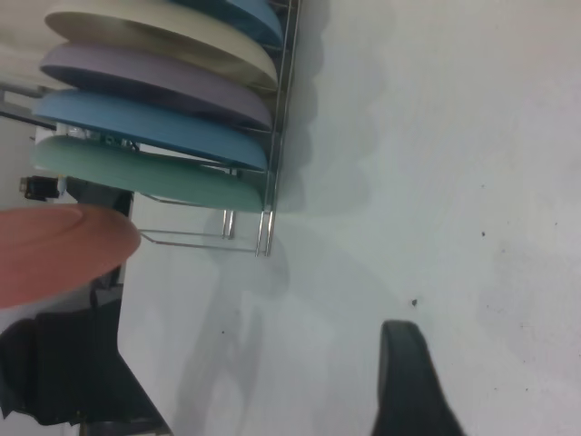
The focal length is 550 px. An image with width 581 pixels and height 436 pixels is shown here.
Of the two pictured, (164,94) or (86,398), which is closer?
(164,94)

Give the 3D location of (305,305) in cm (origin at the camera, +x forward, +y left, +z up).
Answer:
(44.4, -1.6, -6.7)

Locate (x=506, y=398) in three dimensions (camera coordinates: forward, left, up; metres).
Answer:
(0.277, -0.110, -0.087)

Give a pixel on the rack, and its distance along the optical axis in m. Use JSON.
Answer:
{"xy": [244, 231], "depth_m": 0.555}

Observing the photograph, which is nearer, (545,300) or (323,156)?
(545,300)

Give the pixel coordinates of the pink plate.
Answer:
[60,250]

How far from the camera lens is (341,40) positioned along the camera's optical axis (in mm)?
439

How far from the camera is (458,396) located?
0.302 meters

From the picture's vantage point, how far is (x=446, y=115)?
33.2 centimetres

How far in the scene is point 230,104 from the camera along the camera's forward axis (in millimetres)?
395

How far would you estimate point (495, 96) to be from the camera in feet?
0.992

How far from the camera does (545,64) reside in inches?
10.94

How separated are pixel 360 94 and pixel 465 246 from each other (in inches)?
6.07

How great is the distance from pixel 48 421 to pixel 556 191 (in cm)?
272.7

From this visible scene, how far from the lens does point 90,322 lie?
238.2 centimetres

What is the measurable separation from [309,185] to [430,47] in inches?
5.98

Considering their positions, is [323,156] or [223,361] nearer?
[323,156]

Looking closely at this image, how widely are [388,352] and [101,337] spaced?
2.398 meters

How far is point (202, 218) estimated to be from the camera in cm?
65.6
